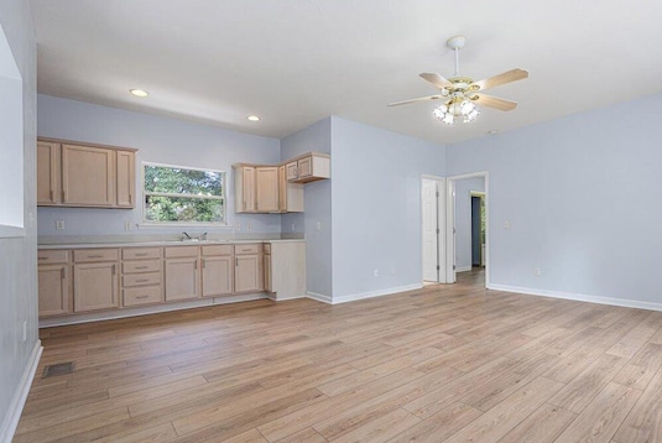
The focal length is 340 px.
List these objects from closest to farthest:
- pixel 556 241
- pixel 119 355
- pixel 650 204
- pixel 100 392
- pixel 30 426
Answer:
pixel 30 426 → pixel 100 392 → pixel 119 355 → pixel 650 204 → pixel 556 241

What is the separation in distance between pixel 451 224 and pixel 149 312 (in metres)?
5.33

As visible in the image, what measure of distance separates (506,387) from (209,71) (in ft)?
12.9

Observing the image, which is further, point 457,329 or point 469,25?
point 457,329

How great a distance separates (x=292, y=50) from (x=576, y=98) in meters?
3.67

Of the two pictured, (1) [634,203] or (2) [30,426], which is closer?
(2) [30,426]

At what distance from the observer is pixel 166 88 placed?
4175 mm

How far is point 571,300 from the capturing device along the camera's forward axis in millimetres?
4751

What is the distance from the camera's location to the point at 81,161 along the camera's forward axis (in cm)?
446

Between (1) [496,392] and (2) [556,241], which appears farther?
(2) [556,241]

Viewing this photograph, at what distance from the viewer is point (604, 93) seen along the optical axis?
3.99 m

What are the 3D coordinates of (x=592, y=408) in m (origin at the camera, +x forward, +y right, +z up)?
(1.94, 1.57, -1.12)

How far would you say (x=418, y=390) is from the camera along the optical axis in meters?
2.25

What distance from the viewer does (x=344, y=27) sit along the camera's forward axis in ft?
9.25

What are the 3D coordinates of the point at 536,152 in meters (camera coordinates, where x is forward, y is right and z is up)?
(5.24, 3.33, 1.11)

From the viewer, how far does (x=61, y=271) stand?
410 cm

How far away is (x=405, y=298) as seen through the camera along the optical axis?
5.19 metres

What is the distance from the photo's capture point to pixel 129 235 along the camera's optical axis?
503 centimetres

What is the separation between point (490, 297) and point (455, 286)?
3.52 feet

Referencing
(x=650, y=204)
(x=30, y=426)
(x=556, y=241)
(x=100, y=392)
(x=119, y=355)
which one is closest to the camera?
(x=30, y=426)

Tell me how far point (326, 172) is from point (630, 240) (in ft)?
13.9

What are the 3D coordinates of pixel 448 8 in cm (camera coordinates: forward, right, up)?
(249, 90, 162)

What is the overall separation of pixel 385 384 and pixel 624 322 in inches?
125
